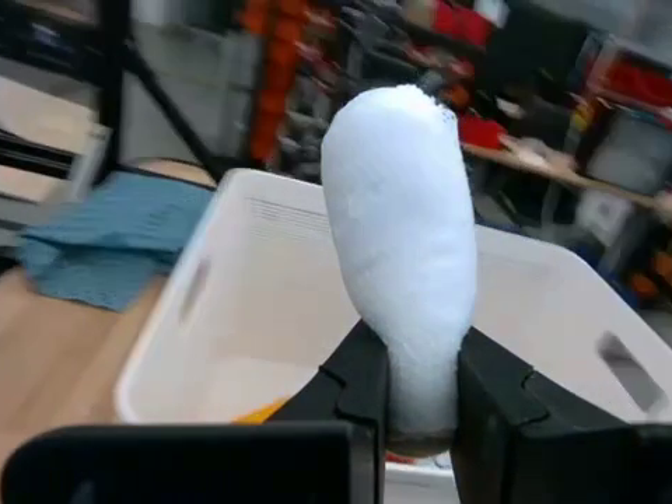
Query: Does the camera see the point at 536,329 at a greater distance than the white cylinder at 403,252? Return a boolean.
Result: true
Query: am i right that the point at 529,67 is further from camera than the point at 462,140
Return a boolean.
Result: true
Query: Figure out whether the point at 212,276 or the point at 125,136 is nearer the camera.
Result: The point at 212,276.
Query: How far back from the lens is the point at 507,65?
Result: Depth: 3859 millimeters.
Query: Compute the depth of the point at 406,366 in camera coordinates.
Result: 85 millimeters or so.
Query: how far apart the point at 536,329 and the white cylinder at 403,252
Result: Straight line: 455 millimeters.
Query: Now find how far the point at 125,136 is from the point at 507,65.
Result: Somewhere around 3906 millimeters.
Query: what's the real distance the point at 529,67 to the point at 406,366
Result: I'd say 4449 millimeters.
